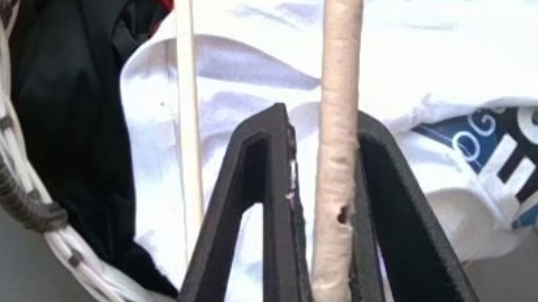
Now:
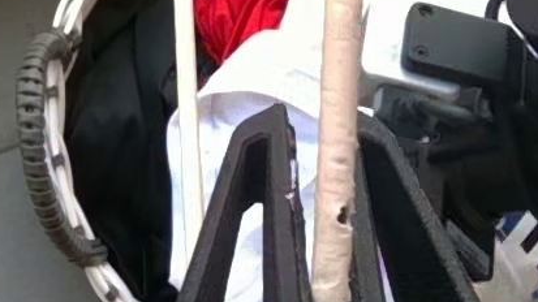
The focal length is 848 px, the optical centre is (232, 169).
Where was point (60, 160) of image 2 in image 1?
[8, 123]
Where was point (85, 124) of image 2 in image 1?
[33, 83]
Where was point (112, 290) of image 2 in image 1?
[75, 255]
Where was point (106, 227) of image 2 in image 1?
[65, 189]
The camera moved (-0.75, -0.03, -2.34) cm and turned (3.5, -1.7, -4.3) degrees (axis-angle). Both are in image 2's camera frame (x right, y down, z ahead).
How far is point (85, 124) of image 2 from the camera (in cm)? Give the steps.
Same point in image 1: (33, 83)
Lens distortion: small
With the camera's turn undone = (33, 83) rotated by (-3.5, 1.7, 4.3) degrees = (65, 122)
Disparity in x = 65 − 85 = -20 px
Pixels from centre = 65 − 232 = -167 px
Depth = (focal length × move right − pixels from centre × move ahead) / disparity = (848 × (-0.75) − (-167) × (-2.34)) / (-20) = (-636 − 390.78) / (-20) = -1026.78 / (-20) = 51.3 cm
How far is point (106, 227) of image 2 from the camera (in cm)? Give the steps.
Same point in image 1: (65, 189)
Lens distortion: small
With the camera's turn undone = (65, 189) rotated by (-3.5, 1.7, 4.3) degrees = (88, 229)
Disparity in x = 88 − 106 = -18 px
Pixels from centre = 88 − 232 = -144 px
Depth = (focal length × move right − pixels from centre × move ahead) / disparity = (848 × (-0.75) − (-144) × (-2.34)) / (-18) = (-636 − 336.96) / (-18) = -972.96 / (-18) = 54.1 cm
